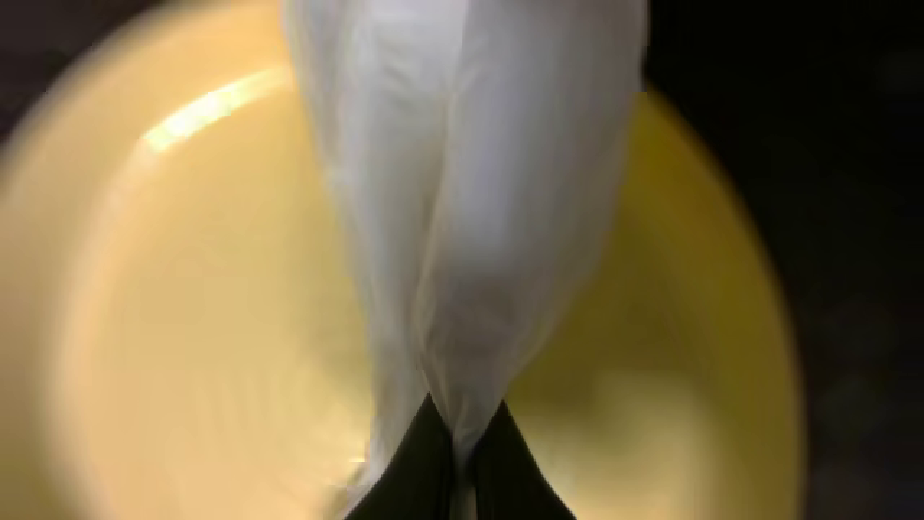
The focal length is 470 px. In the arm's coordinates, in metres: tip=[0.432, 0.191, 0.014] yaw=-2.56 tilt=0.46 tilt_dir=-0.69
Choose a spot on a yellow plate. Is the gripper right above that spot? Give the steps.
Yellow plate: at (184, 389)
Where the gripper would land: (467, 403)
Error right in the image ≈ -0.074 m
Error up in the image ≈ 0.000 m
Image right, in the arm's axes = (cos(yaw), sin(yaw)) = (cos(-2.56), sin(-2.56)) = (-0.836, -0.549)
Image up, in the arm's axes = (-sin(yaw), cos(yaw)) = (0.549, -0.836)
Move = error right × image right + error up × image up = -0.074 × (-0.836, -0.549) + 0.000 × (0.549, -0.836) = (0.062, 0.041) m
New position = tip + move = (0.432, 0.191) + (0.062, 0.041) = (0.494, 0.232) m
Distance to move = √(0.062² + 0.041²) = 0.074 m
Lined up (within 0.02 m)? 0.074 ≥ 0.02, so no
